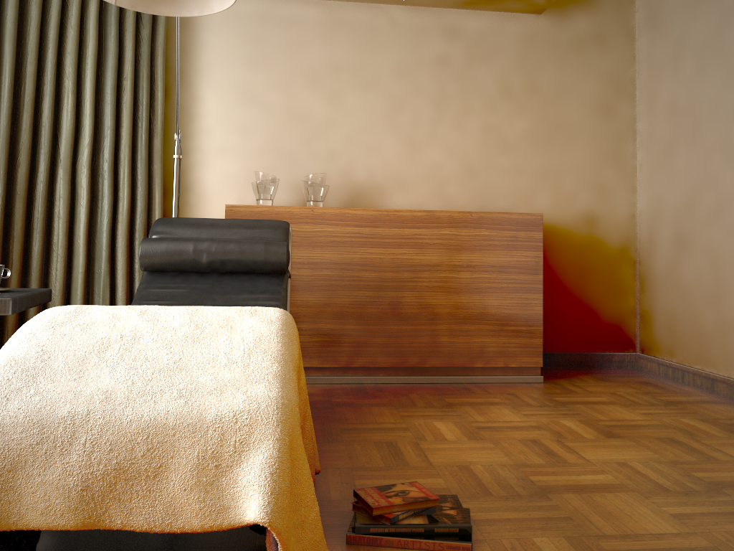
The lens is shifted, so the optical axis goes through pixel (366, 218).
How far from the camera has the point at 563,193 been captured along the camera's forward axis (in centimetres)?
388

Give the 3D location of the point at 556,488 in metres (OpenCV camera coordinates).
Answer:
(0.54, 0.76, 1.79)

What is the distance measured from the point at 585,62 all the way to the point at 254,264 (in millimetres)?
2600

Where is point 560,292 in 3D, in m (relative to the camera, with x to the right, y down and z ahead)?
(1.17, 0.45, 3.84)

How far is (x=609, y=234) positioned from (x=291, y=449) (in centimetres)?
321

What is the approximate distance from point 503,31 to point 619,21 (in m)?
0.76

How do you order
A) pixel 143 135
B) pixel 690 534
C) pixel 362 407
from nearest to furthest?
pixel 690 534
pixel 362 407
pixel 143 135

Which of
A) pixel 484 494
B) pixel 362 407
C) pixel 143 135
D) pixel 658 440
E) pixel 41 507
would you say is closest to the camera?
pixel 41 507

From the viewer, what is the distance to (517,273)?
3356 millimetres

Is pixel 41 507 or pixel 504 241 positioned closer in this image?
pixel 41 507

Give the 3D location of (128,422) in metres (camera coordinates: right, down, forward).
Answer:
(-0.42, 0.36, 1.11)

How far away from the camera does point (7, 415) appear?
109cm

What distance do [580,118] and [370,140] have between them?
1.32m

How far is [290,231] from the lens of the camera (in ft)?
8.90

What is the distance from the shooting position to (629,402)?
2927 millimetres

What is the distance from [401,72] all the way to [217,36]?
110cm

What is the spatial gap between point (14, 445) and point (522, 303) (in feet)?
8.83

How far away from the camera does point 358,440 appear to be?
2.22 meters

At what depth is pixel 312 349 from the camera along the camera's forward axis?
10.5ft

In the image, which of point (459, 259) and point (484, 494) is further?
point (459, 259)

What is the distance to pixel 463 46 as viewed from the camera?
386 centimetres

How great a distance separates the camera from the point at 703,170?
331cm

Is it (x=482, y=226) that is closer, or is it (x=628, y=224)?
(x=482, y=226)
